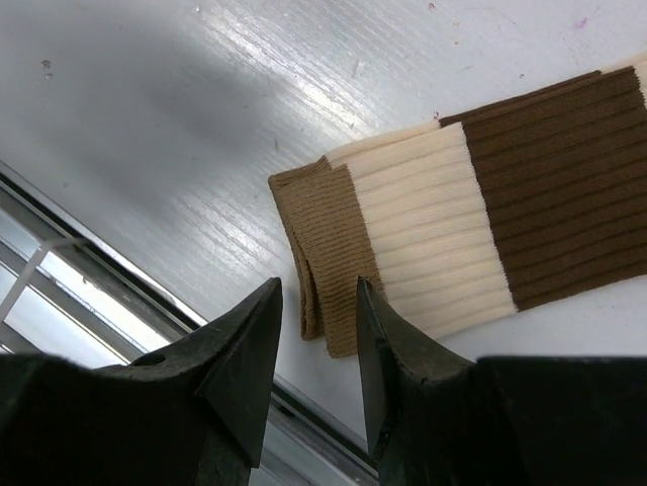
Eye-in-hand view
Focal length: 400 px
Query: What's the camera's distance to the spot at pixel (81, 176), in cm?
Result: 16.8 centimetres
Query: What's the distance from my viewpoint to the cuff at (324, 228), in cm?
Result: 15.7 centimetres
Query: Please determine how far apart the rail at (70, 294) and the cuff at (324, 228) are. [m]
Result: 0.113 metres
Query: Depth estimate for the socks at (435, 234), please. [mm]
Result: 157 millimetres
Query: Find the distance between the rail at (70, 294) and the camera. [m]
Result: 0.169 metres
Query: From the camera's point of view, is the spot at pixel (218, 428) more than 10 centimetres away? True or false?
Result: false
